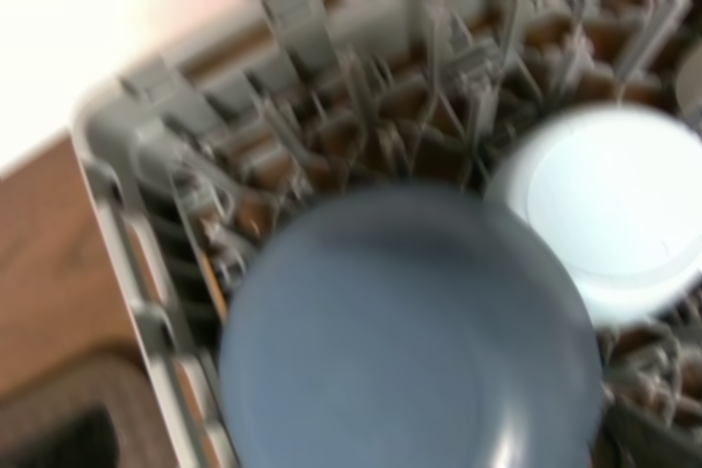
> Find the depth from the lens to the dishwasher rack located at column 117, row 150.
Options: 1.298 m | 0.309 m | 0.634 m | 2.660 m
0.309 m
